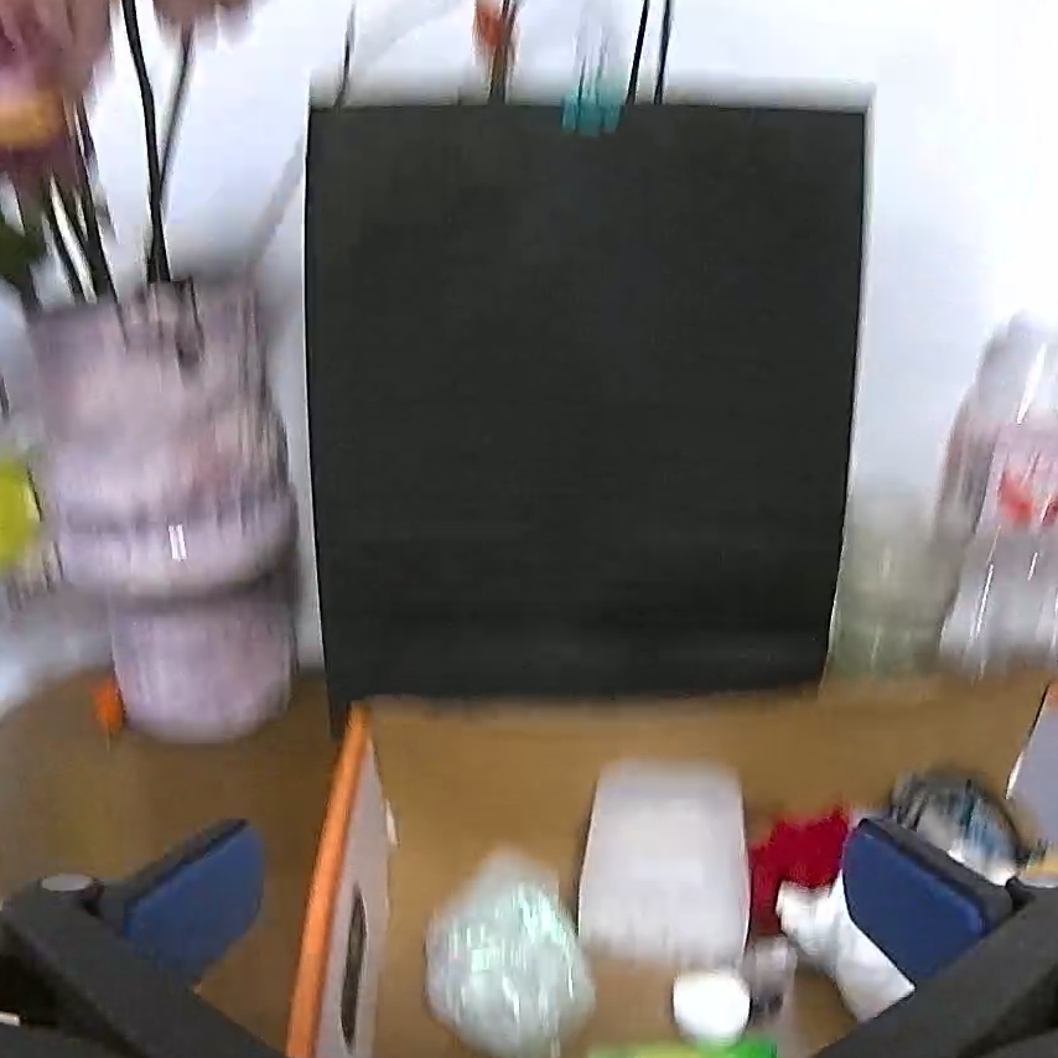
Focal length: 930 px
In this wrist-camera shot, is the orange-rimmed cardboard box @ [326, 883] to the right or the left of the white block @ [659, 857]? Left
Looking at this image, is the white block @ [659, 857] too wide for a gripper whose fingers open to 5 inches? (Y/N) N
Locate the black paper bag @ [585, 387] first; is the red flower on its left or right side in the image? Right
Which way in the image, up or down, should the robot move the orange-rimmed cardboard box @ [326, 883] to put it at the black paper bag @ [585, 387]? Up
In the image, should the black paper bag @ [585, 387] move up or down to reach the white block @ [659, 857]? Down
